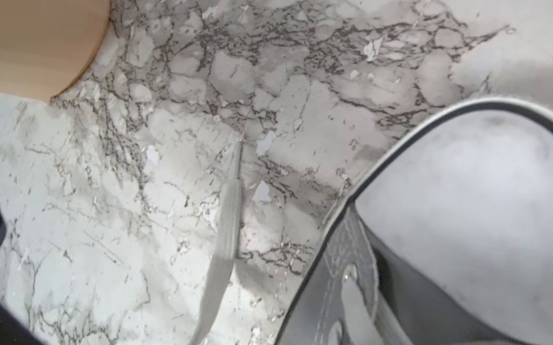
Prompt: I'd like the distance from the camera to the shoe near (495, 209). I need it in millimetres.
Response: Approx. 109 mm

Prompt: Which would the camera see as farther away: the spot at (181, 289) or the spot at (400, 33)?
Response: The spot at (181, 289)

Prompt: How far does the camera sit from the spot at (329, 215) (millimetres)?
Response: Approx. 188 mm

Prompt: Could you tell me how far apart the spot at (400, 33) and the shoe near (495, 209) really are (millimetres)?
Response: Approx. 106 mm

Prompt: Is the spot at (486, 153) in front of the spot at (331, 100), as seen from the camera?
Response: Yep

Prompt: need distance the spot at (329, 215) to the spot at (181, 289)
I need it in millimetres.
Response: Approx. 87 mm

